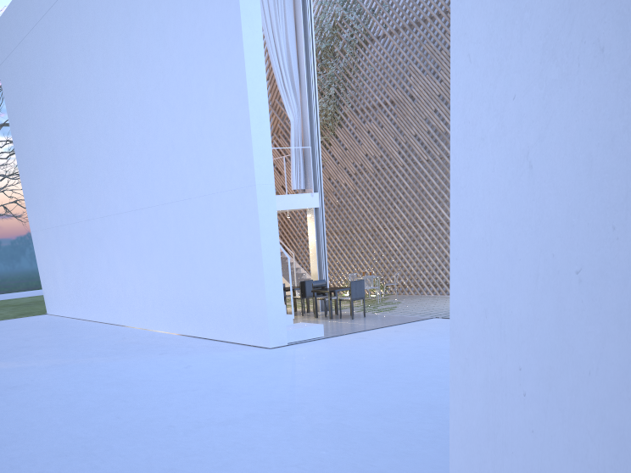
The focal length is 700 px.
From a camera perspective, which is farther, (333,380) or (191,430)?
(333,380)

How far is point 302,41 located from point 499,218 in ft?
25.1

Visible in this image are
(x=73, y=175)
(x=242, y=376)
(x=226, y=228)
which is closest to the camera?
(x=242, y=376)

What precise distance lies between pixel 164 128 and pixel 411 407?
485cm

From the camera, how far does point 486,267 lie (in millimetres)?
1829

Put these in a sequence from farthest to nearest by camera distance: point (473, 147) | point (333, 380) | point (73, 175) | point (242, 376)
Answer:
point (73, 175) → point (242, 376) → point (333, 380) → point (473, 147)

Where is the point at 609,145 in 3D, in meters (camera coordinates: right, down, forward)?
(0.58, -0.16, 1.58)

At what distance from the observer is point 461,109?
1.89 metres

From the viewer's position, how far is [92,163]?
970 cm

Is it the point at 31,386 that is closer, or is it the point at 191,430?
the point at 191,430

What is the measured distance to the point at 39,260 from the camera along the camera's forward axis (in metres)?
12.5

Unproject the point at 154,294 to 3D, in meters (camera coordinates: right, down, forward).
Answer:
(-1.91, 0.64, 8.57)

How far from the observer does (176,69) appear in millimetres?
7501

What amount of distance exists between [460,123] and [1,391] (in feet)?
15.7

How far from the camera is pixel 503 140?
1.79 m

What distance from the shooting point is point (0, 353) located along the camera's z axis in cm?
780

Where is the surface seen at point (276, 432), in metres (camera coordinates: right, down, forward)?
(-0.19, 0.98, 3.61)

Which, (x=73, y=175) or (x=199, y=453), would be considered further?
(x=73, y=175)

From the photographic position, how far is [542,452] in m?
1.68

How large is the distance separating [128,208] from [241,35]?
3.12 meters

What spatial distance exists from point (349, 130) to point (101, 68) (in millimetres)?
3650

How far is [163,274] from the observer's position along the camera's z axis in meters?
8.30

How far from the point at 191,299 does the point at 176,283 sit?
0.36 meters
